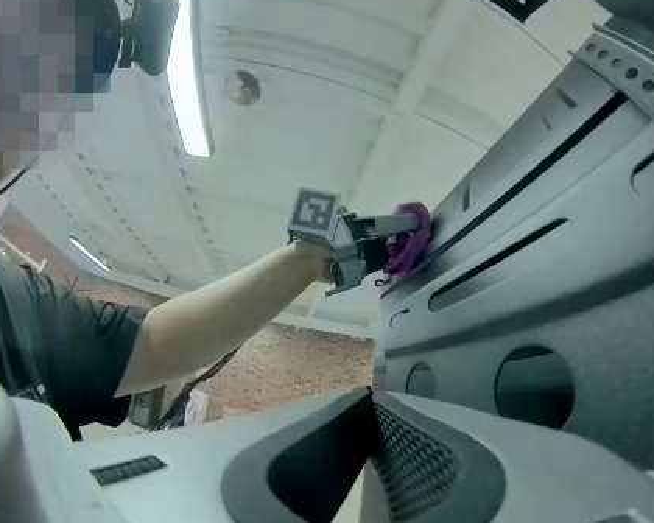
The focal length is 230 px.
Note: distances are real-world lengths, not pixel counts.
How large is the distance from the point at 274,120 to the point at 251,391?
3915 millimetres

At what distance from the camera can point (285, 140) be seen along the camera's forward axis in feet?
5.122

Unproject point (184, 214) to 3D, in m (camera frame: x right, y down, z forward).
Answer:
(-1.552, -0.515, 2.440)

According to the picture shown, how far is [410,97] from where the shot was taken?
1.045 m

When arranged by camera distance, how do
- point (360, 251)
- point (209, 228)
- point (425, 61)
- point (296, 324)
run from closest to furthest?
point (360, 251) < point (425, 61) < point (209, 228) < point (296, 324)

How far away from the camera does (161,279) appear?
4.499 metres

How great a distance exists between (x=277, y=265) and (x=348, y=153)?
4.733ft

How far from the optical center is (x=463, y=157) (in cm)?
133.1

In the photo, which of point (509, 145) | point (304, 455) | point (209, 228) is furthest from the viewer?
point (209, 228)

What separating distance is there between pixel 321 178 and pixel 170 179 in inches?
58.34

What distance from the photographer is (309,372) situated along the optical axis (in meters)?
3.801

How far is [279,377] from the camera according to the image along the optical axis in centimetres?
378.6

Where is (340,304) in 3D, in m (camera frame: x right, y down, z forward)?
(0.199, 0.679, 3.693)

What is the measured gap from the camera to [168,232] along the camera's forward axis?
9.588ft

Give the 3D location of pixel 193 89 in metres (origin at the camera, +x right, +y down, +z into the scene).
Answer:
(-0.655, -0.798, 0.939)

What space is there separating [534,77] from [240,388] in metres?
4.990

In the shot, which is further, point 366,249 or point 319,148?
point 319,148

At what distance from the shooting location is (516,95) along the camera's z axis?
0.877 m

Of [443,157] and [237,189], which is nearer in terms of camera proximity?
[443,157]

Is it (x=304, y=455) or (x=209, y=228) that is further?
(x=209, y=228)

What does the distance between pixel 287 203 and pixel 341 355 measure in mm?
2883

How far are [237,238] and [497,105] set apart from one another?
2.723 metres

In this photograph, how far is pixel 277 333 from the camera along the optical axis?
163.55 inches
